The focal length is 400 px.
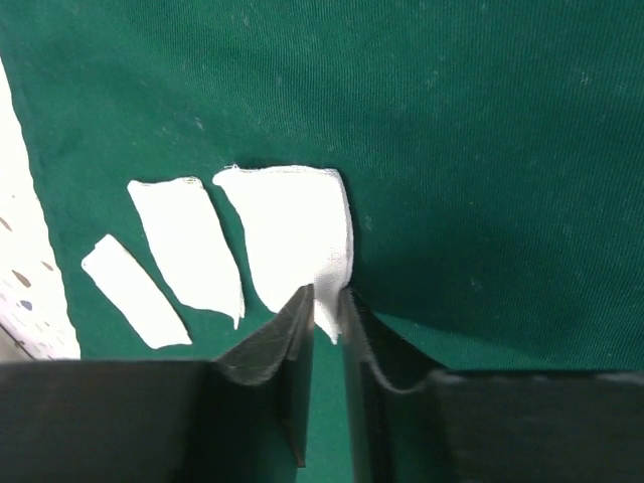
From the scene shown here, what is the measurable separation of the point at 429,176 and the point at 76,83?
0.139m

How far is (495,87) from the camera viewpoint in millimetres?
91

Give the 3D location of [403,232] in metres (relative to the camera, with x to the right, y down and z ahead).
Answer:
(0.023, -0.005, 0.124)

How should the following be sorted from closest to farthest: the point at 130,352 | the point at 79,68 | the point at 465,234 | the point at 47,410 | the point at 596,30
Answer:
the point at 47,410 → the point at 596,30 → the point at 465,234 → the point at 79,68 → the point at 130,352

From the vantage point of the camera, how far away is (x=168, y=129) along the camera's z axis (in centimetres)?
14.4

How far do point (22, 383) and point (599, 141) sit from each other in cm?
10.9

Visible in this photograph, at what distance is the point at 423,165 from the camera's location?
0.109 m

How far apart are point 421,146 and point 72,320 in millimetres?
275

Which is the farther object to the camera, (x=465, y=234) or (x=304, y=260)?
(x=304, y=260)

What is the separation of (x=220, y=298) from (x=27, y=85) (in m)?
0.120

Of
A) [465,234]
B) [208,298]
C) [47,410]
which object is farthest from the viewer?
[208,298]

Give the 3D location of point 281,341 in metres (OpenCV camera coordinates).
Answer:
(-0.011, 0.022, 0.092)

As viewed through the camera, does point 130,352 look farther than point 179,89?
Yes

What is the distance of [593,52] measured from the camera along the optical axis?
0.264ft

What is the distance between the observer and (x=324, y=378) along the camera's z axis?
7.24 inches

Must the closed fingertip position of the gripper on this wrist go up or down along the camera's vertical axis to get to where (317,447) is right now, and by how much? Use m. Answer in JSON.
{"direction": "down", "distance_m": 0.094}

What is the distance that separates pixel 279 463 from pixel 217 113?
10.6 cm

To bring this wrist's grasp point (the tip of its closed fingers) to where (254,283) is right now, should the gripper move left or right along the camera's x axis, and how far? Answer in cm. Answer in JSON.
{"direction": "left", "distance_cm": 3.1}

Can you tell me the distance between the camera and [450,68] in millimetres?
94

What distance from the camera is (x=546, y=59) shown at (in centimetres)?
8.4

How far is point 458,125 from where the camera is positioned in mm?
100

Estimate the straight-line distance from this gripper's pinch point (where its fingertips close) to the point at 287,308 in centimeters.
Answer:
3.2

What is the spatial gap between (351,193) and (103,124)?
0.360ft

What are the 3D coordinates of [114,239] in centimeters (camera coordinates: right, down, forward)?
(-11.0, -0.4, 20.0)

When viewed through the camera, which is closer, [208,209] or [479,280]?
[479,280]

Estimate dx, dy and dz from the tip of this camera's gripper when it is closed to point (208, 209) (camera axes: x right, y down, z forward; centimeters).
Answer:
(-4.7, -3.3, 0.8)

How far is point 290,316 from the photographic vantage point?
111 millimetres
